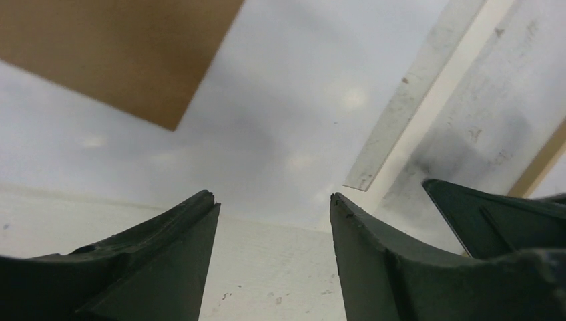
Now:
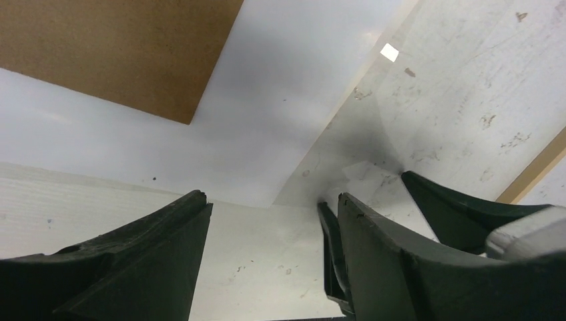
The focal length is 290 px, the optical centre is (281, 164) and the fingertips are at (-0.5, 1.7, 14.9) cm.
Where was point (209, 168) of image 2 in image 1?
[205, 180]
